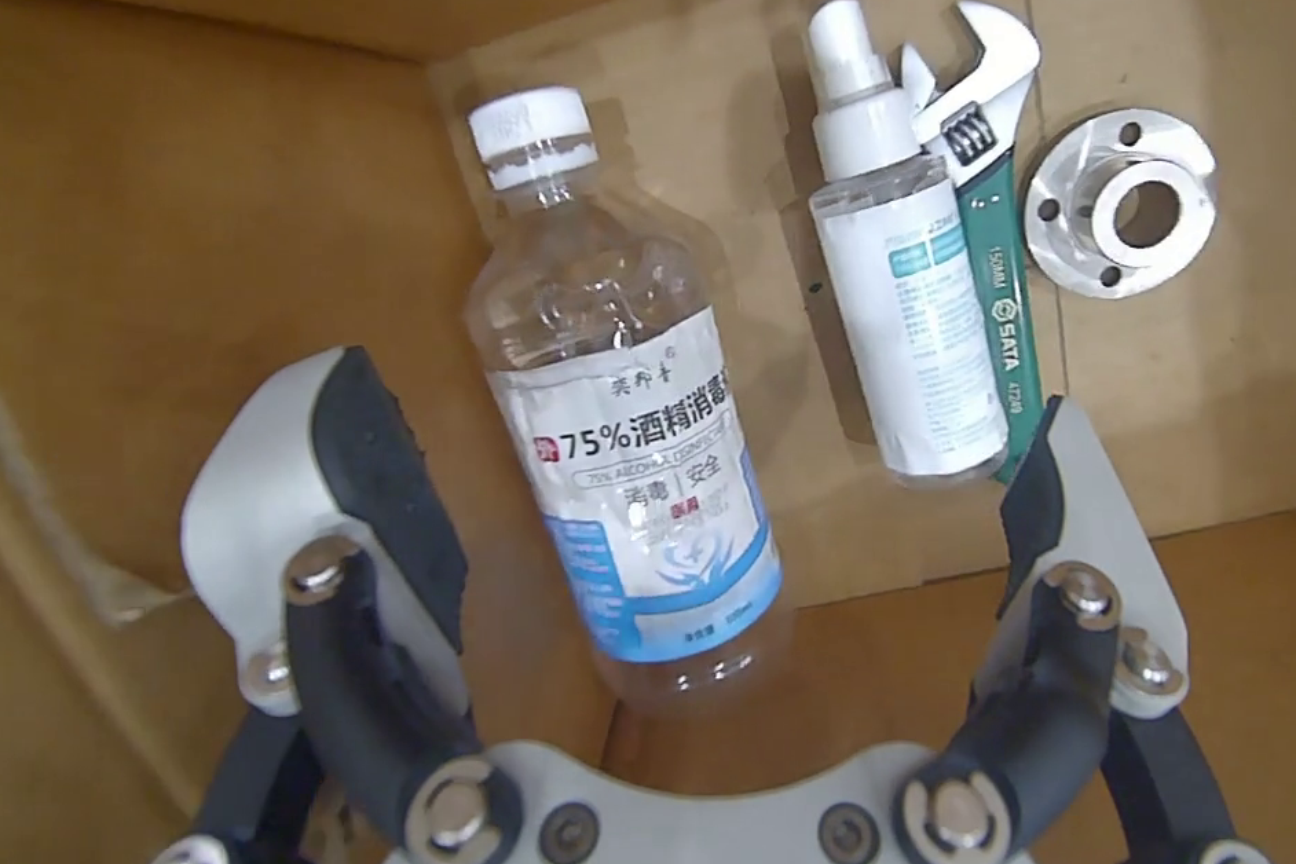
> If the robot kept only the right half of the image, would the small white spray bottle seen at (883,211) still be visible?
Yes.
> Is the strip of image to the left of the green-handled adjustable wrench seen at (969,124) narrower than the strip to its right?
No.
> Suppose a half-photo thumbnail must exclude the green-handled adjustable wrench seen at (969,124). Which half, right or left, should it show?
Left.
